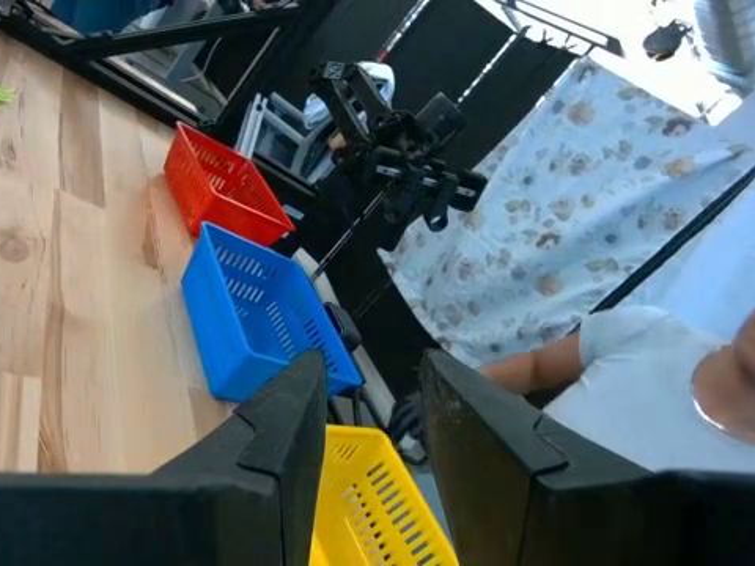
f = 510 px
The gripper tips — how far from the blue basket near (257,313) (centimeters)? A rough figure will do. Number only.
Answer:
38
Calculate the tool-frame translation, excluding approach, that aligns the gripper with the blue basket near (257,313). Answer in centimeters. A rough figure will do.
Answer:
8 left, 13 down
